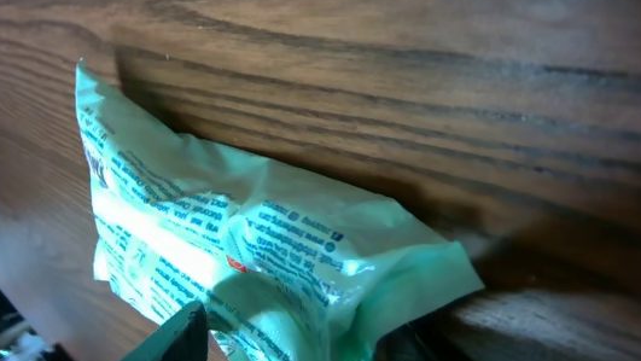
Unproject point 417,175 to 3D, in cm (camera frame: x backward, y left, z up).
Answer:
(-7.9, -1.9, 0.1)

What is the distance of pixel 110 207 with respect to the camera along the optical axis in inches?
4.79

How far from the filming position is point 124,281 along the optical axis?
0.131m

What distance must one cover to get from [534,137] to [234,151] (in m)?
0.072

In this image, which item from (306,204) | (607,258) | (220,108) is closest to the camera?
(607,258)

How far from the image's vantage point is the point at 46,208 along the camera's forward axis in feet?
0.829

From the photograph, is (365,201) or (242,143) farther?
(242,143)

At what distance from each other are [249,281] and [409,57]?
0.201ft

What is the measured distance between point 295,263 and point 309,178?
2.1 centimetres

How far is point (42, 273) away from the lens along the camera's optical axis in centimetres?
33.9

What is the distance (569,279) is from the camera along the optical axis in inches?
2.74

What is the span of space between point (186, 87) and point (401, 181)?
0.070m

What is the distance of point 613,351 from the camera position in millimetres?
70

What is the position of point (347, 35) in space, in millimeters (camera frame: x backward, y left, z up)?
(-77, -5, 28)

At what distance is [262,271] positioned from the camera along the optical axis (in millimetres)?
90

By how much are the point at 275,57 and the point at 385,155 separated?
34 mm

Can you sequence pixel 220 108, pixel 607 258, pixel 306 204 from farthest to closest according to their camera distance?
pixel 220 108 → pixel 306 204 → pixel 607 258

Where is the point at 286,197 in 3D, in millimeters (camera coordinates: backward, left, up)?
(-88, 8, -4)

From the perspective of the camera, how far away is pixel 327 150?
0.090 m

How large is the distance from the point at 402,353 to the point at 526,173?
4.4 cm

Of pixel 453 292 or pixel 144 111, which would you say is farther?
pixel 144 111

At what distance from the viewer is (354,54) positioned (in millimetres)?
78
